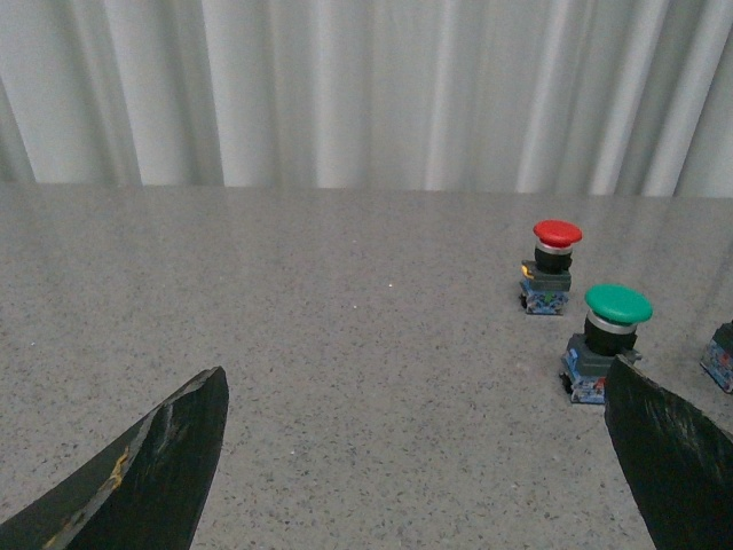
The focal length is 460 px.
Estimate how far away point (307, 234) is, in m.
0.540
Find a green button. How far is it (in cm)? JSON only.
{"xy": [619, 304], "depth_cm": 28.1}
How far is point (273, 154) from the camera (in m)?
0.689
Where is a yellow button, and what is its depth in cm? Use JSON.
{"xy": [722, 355], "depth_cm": 32.6}
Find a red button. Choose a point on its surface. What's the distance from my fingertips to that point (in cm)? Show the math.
Where the fingertips would meet: at (412, 364), depth ≈ 10.2 cm
Red button: at (558, 236), depth ≈ 35.8 cm
Forward = object depth - fingertip depth = 35.8 - 10.2 = 25.6 cm
Right of the fingertips ≈ 14.1 cm
Down from the fingertips ≈ -5.4 cm
Straight-line distance = √(forward² + right² + down²) = √(25.6² + 14.1² + (-5.4)²) = 29.7 cm
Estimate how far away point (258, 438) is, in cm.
27.5
